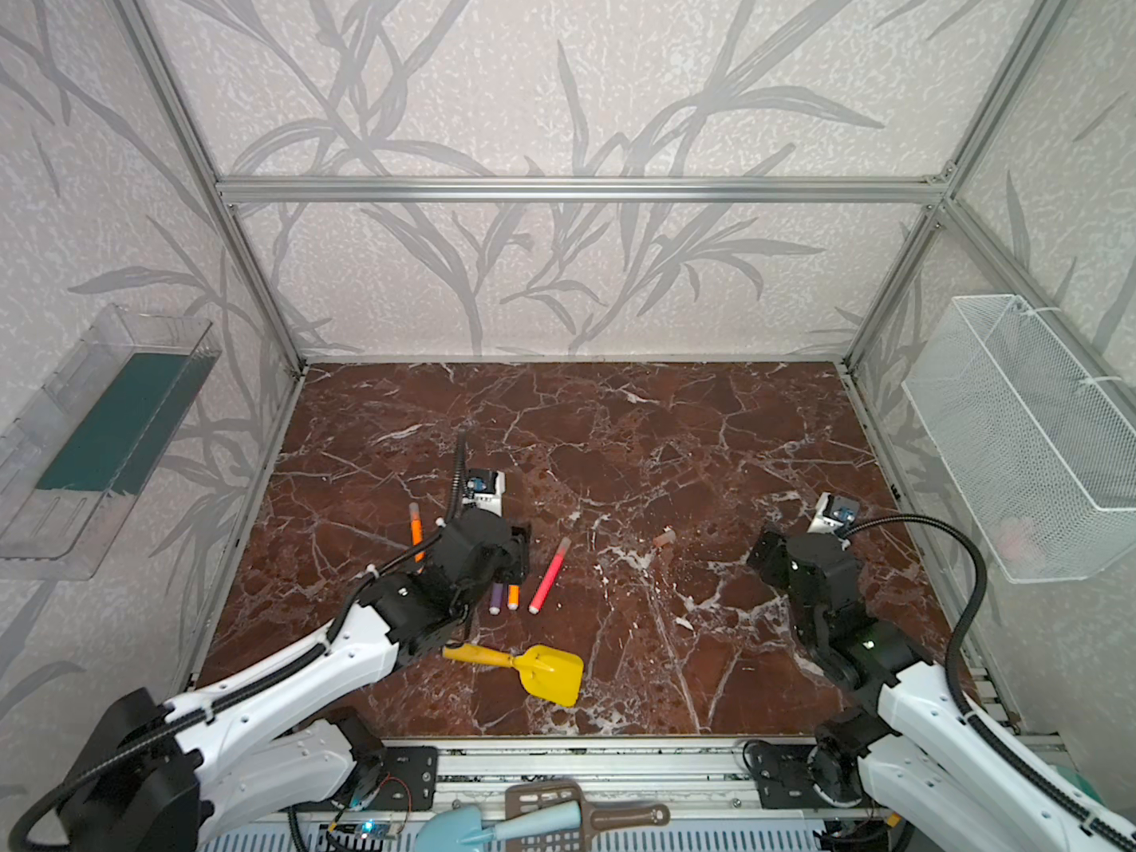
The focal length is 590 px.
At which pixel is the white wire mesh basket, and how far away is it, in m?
(1061, 479), 0.634 m
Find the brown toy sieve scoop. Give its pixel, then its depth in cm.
(569, 848), 71.1 cm
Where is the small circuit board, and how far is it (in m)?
(364, 828), 0.720 m
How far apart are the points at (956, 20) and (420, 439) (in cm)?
104.0
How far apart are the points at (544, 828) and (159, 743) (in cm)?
47.9
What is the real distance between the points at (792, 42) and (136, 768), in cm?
110.0
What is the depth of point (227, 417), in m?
1.041
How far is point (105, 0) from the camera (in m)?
0.743
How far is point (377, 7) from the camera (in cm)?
78.9
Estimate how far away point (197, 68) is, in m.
0.836
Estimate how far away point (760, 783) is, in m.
0.745
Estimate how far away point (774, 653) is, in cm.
85.7
